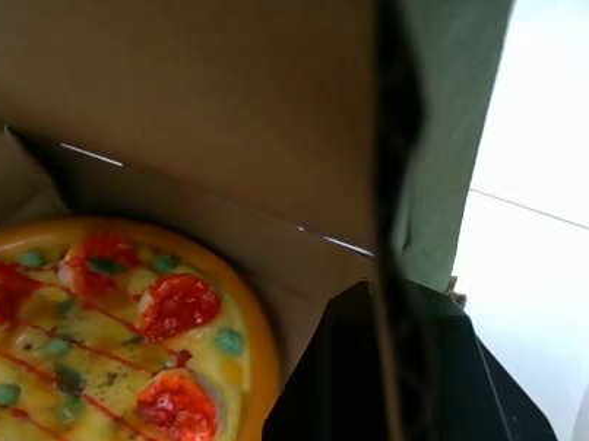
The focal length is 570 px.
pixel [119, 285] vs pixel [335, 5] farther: pixel [119, 285]
